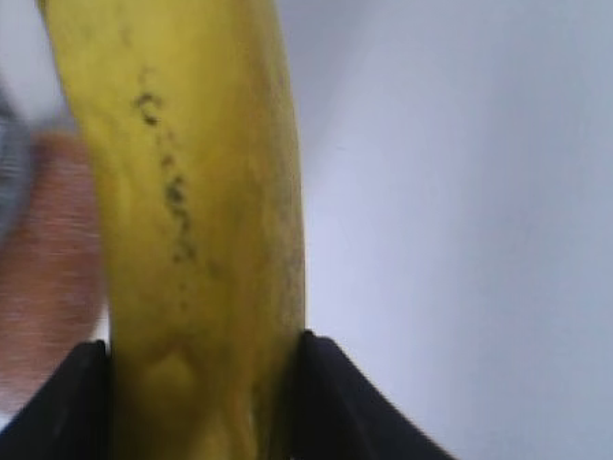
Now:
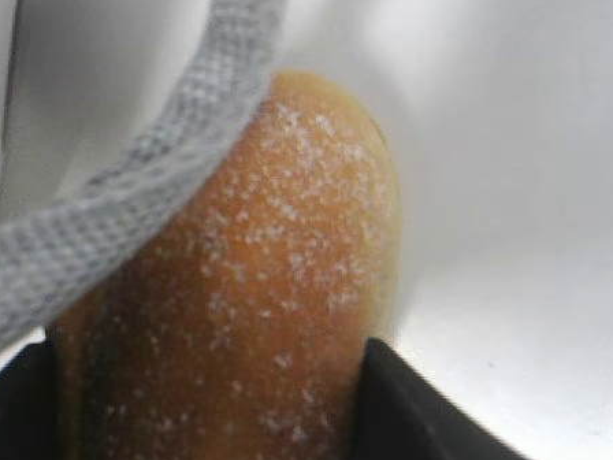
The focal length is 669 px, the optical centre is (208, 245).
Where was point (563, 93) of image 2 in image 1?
hidden
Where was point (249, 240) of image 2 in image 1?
[51, 221]
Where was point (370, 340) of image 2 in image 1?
on the gripper
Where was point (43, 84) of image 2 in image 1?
out of view
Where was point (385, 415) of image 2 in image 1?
on the gripper
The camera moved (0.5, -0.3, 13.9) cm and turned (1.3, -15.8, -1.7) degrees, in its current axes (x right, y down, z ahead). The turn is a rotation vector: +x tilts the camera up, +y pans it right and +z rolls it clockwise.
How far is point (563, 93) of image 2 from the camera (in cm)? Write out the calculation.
Match in image 1: hidden, so can't triangulate
Depth by eye ≈ 12.9 cm
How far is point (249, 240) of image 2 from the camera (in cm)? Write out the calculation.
Match in image 1: (51, 221)
Lens distortion: small
Without the rotation = (51, 221) rotated by (-1.3, 15.8, 1.7) degrees = (239, 235)
Parallax in x = 239 - 249 = -10 px
Pixels from centre = 239 - 208 = 31 px
Depth = (focal length × move right - pixels from centre × move ahead) / parallax = (669 × 0.5 - 31 × 13.9) / (-10) = (334.5 - 430.9) / (-10) = -96.4 / (-10) = 9.6 cm
